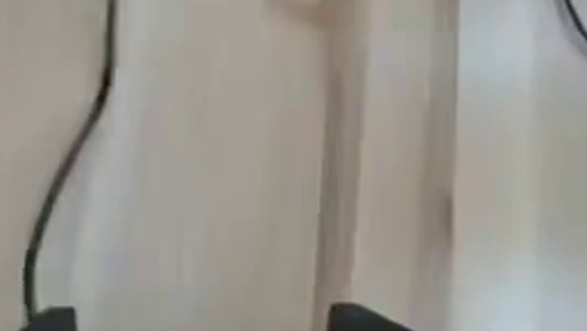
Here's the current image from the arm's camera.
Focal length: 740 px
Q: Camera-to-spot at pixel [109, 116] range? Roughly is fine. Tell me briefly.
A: 181 mm.
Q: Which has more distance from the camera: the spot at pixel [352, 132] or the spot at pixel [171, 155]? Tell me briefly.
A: The spot at pixel [352, 132], I'd say.
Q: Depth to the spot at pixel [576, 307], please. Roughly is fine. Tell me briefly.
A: It's about 298 mm away.
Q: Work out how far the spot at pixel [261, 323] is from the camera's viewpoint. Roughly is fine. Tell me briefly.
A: Looks like 196 mm.
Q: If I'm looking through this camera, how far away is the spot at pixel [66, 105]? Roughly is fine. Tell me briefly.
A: About 174 mm from the camera.
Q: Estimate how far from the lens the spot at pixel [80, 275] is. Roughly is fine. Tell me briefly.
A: About 164 mm.
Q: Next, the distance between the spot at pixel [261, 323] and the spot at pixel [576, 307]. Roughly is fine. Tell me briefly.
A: About 152 mm, straight-line.
